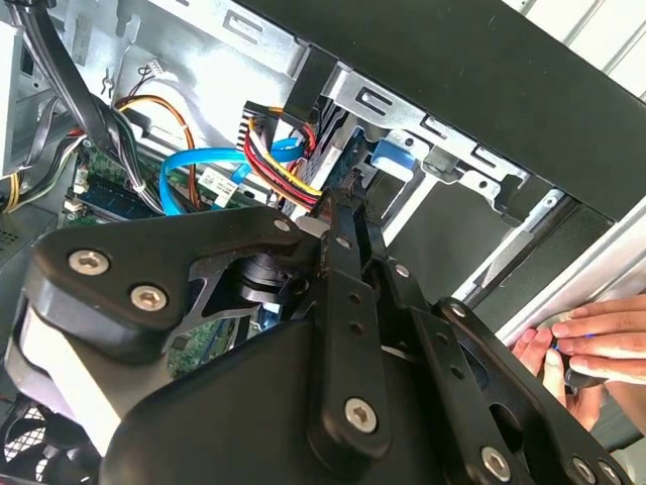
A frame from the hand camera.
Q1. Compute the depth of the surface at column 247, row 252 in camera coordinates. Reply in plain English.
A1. The depth is 9.9 cm.

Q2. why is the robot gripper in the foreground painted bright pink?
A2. it isn't pink, the gripper is mostly black.

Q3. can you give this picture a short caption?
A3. a black robot gripper reaches into an open computer case full of cables while someone's hands work nearby.

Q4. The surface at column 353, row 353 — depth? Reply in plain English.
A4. Roughly 7.4 cm from the viewpoint.

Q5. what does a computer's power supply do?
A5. it converts electricity from the wall outlet into the lower dc voltages the computer's parts need.

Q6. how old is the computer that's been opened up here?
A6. can't tell from the photo

